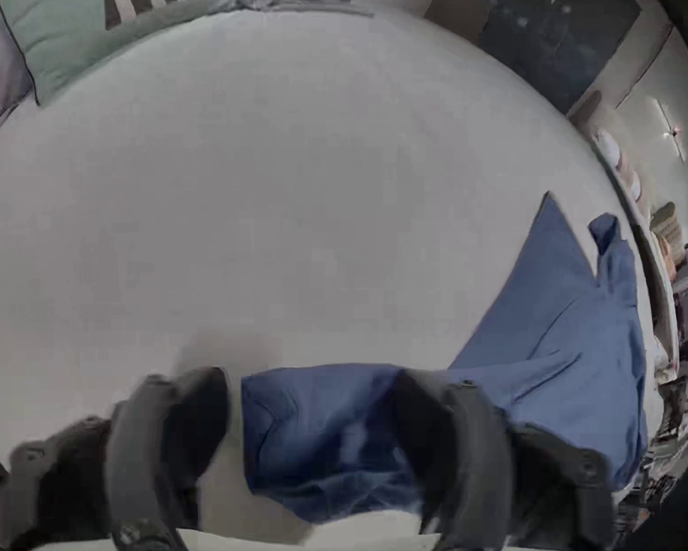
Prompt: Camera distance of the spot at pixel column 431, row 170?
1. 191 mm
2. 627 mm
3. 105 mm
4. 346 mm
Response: 1

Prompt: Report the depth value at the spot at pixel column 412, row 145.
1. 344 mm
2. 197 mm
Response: 2

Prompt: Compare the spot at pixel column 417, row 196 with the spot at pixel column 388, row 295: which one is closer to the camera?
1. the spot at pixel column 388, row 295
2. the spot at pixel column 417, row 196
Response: 1

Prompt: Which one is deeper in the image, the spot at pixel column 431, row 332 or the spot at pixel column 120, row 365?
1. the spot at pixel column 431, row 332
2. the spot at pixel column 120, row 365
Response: 1

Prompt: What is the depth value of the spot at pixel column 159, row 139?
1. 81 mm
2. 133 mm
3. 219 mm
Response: 2

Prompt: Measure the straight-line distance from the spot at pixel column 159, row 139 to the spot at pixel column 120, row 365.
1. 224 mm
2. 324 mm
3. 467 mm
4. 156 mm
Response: 4

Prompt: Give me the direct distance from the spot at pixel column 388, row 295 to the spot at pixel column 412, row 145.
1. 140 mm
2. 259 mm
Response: 1

